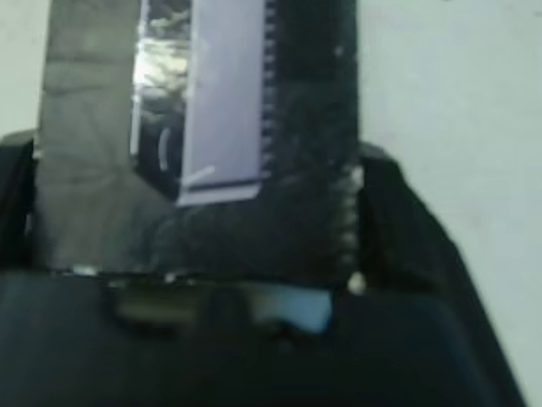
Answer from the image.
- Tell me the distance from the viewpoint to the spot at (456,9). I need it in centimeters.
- 17.7 cm from the camera.
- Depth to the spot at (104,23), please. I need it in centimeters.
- The depth is 9.3 cm.
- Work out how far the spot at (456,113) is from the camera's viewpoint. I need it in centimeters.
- Approximately 15.9 cm.
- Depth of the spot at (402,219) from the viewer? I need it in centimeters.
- Roughly 8.9 cm.
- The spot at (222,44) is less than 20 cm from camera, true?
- Yep
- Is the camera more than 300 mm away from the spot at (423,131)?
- Nope
